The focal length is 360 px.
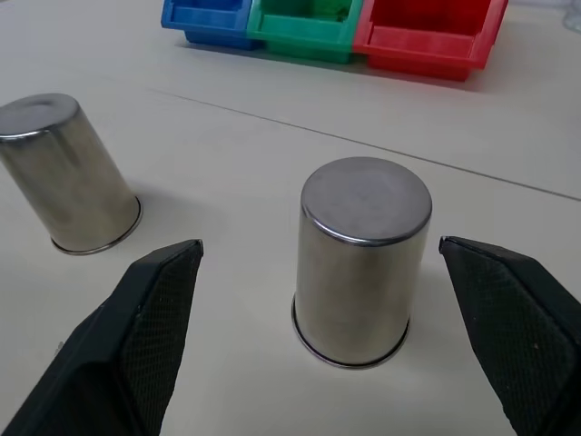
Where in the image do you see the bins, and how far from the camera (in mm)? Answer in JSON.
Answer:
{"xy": [337, 27], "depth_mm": 345}

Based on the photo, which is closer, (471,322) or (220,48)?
(471,322)

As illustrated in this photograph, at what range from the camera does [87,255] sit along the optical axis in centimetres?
21.7

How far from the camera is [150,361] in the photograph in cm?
6.6

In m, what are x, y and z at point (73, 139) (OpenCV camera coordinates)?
(-0.110, -0.041, 0.185)

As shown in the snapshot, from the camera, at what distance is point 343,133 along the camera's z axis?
28.9cm

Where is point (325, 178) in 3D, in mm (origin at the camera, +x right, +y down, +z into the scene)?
(15, -15, 139)

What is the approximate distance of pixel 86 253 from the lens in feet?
0.711

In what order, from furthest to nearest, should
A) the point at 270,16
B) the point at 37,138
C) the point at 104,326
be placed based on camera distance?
the point at 270,16 > the point at 37,138 > the point at 104,326

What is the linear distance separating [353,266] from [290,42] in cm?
31.5

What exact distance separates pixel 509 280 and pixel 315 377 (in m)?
0.108

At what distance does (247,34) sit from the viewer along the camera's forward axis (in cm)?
38.6

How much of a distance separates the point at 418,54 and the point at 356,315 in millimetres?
274

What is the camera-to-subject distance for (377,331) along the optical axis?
148 mm

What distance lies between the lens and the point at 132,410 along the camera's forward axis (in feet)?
0.200

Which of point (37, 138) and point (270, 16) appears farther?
point (270, 16)

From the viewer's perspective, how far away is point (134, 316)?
0.063 meters
